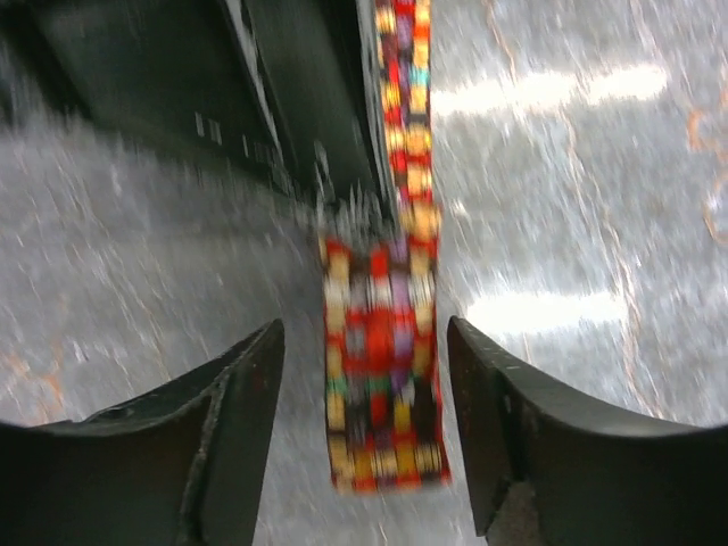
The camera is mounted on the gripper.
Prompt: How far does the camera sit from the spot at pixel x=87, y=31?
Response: 7.9 cm or so.

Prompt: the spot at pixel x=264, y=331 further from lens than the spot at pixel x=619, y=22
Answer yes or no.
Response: no

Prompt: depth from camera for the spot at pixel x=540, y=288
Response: About 17.1 cm.

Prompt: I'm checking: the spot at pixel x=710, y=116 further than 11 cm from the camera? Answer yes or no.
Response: yes

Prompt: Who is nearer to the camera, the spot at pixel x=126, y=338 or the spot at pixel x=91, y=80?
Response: The spot at pixel x=91, y=80 is the nearer one.

